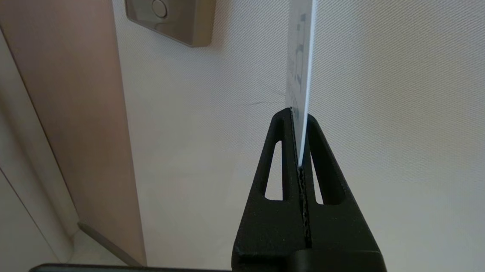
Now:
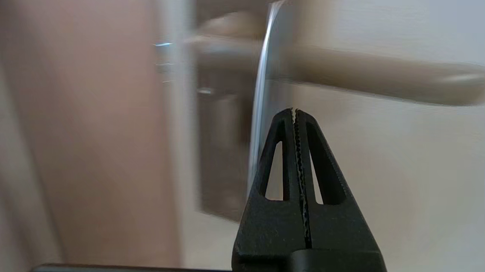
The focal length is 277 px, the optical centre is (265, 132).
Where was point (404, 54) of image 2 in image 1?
out of view
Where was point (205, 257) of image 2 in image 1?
[136, 84]
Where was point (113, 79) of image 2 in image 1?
out of view
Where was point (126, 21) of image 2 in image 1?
out of view
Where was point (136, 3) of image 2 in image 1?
out of view
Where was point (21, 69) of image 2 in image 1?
out of view
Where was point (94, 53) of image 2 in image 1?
out of view
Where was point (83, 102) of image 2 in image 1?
out of view
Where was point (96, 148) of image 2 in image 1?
out of view
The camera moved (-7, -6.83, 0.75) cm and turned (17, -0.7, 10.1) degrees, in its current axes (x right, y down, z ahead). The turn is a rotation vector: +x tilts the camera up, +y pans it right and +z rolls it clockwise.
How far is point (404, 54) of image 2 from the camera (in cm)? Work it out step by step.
Match in image 1: out of view, so can't triangulate
Estimated depth ≈ 15.6 cm
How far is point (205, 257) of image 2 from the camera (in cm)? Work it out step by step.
Match in image 1: (136, 84)
Lens distortion: small
Corrected for the turn = (136, 84) rotated by (-17, 0.7, -10.1) degrees = (140, 190)
Disparity in y = 190 - 257 = -67 px
Pixels from centre = 190 - 132 = 58 px
Depth = (focal length · move down - pixels from centre · move ahead) / disparity = (277 · (-6.83) - 58 · 0.75) / (-67) = (-1891.91 - 43.5) / (-67) = -1935.41 / (-67) = 28.9 cm
